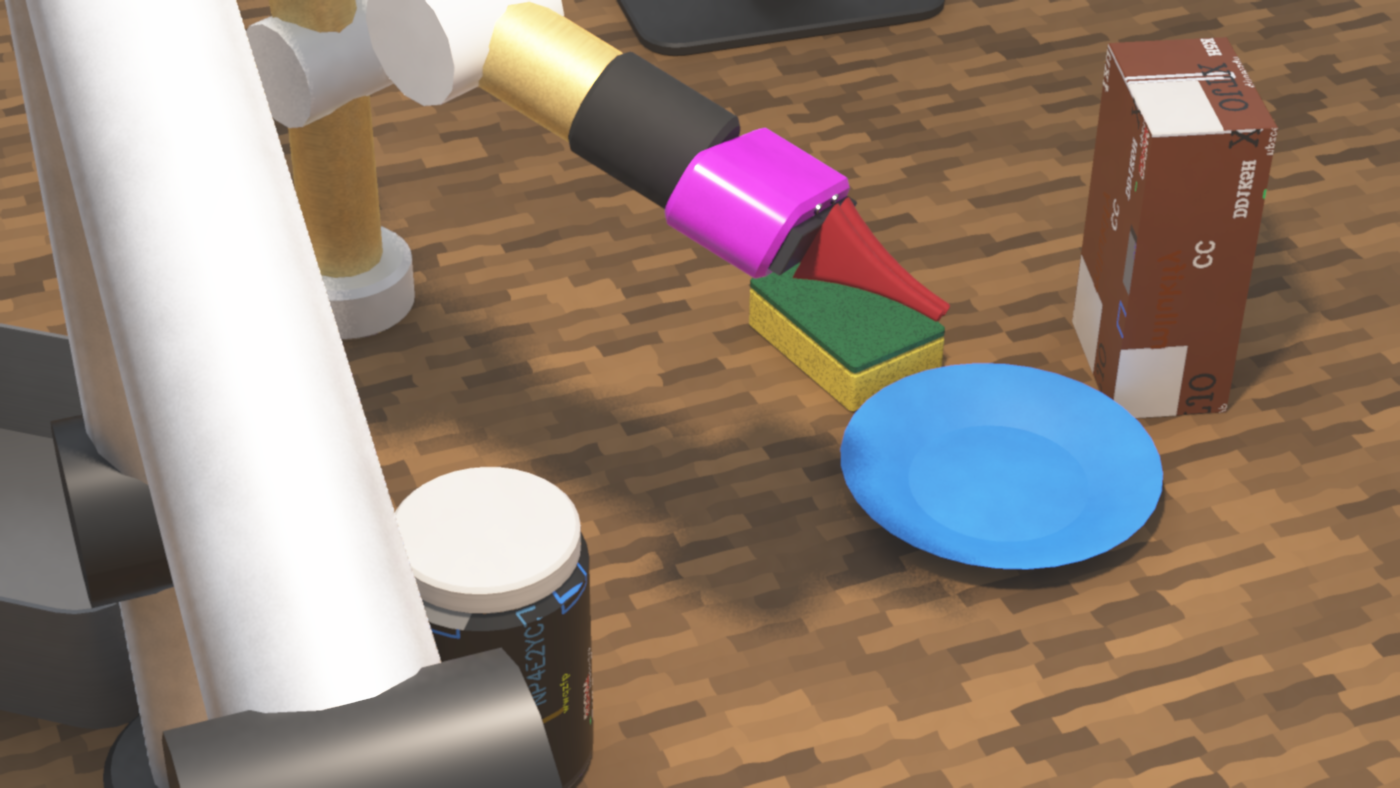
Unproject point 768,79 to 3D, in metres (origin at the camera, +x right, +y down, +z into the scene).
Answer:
(0.046, -0.209, 1.628)

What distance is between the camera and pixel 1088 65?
5.401ft

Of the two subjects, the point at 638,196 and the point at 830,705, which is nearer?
the point at 830,705

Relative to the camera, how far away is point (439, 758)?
56.4 centimetres

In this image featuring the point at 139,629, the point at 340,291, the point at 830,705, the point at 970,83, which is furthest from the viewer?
the point at 970,83

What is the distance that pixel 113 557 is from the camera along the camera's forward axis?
959 millimetres

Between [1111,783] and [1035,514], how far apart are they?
18.6 centimetres

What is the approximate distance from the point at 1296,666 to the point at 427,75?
0.508 metres

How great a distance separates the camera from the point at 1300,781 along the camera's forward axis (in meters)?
1.137

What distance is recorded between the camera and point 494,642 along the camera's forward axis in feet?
3.420

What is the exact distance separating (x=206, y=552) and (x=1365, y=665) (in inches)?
29.42

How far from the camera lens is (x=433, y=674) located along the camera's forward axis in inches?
23.22

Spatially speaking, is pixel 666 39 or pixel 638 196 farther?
pixel 666 39

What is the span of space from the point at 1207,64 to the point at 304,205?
1.631ft

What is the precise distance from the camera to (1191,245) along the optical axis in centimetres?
127.8

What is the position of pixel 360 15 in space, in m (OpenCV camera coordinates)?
(-0.181, -0.202, 1.306)

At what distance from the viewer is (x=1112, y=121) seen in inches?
51.35
